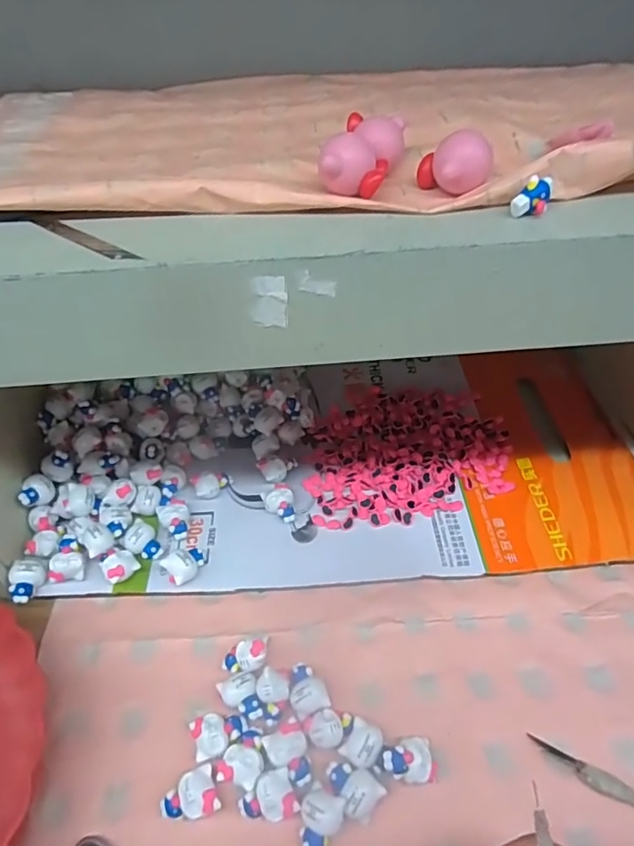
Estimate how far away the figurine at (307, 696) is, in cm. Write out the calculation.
Endpoints: (293, 667), (316, 712)
Real span ~ 3.5 cm
Span in the image = sqrt((316 - 293)**2 + (712 - 667)**2) = 51 px
Focal length ~ 530 px
Distance from the camera = focal length * real span / span in the image = 530 * 3.5 / 51 = 36.4 cm
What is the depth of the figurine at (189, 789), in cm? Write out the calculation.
Endpoints: (160, 804), (221, 804)
Real span ~ 3.8 cm
Span in the image = 221 - 160 = 61 px
Distance from the camera = focal length * real span / span in the image = 530 * 3.8 / 61 = 33.0 cm
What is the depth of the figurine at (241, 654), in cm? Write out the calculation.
Endpoints: (224, 656), (266, 656)
Real span ~ 3.0 cm
Span in the image = 266 - 224 = 42 px
Distance from the camera = focal length * real span / span in the image = 530 * 3.0 / 42 = 37.9 cm
